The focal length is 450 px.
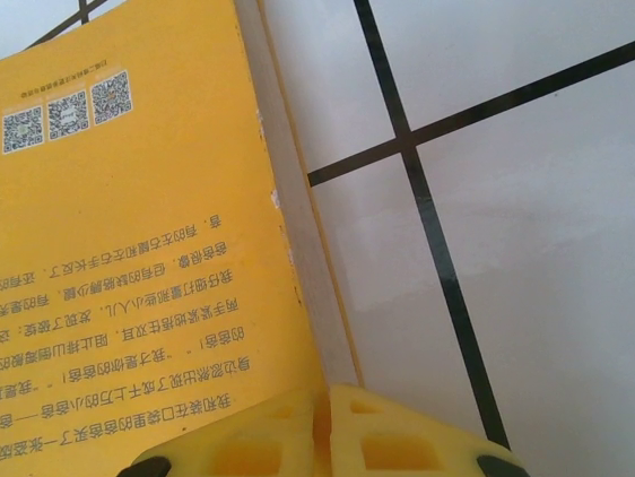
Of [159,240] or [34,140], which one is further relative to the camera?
[34,140]

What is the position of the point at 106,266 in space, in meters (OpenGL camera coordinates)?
(-0.057, -0.007, -0.119)

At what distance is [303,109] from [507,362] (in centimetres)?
8.1

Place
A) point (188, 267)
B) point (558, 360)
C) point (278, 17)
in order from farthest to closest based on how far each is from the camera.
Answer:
point (278, 17)
point (188, 267)
point (558, 360)

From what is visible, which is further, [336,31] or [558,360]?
[336,31]

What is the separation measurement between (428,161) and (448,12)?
0.124ft

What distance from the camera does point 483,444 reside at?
0.218 ft

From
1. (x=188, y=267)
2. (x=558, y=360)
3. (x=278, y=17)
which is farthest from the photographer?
(x=278, y=17)

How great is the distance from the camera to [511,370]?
0.093 meters

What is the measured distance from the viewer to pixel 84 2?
0.560ft

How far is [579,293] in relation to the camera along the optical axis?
9.0 cm

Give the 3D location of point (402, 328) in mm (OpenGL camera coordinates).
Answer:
(20, -21, -103)

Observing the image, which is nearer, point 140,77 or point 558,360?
point 558,360

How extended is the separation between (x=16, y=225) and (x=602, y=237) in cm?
15.4

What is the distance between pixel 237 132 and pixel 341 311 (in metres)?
0.052

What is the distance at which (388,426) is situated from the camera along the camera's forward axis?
0.236 feet

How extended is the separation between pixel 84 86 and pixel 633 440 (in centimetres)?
16.4

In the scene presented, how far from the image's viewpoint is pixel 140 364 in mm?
110

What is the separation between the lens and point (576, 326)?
0.089 m

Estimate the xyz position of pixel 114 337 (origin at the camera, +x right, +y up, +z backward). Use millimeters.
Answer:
(-52, -25, -113)

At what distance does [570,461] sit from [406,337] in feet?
0.129

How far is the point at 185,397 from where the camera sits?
0.344 ft

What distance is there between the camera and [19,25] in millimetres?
186
